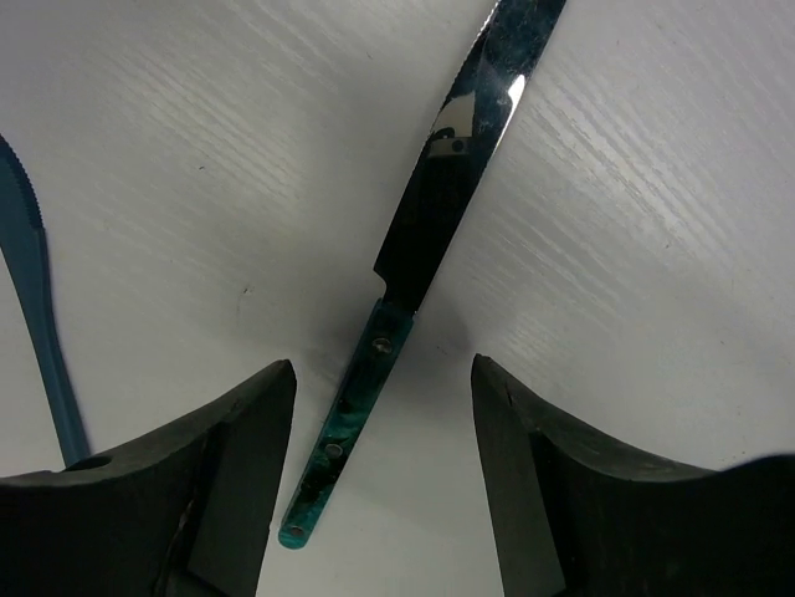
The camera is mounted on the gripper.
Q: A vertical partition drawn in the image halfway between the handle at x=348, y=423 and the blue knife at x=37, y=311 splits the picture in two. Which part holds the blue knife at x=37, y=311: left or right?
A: left
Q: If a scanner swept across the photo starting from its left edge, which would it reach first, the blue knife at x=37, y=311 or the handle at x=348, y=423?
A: the blue knife
